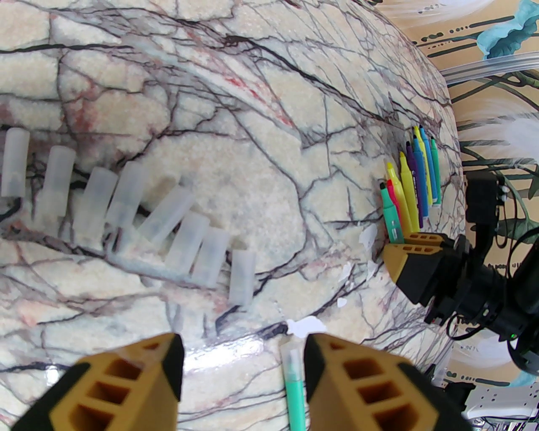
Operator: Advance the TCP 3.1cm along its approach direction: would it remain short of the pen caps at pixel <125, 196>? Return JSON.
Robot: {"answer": true}
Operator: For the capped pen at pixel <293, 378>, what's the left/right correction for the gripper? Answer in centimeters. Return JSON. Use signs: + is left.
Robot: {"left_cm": -4.8}
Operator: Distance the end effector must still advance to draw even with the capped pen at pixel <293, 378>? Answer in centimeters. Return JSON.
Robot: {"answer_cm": 4.9}
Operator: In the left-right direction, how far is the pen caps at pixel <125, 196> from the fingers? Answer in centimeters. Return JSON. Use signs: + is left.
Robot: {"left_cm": 5.5}
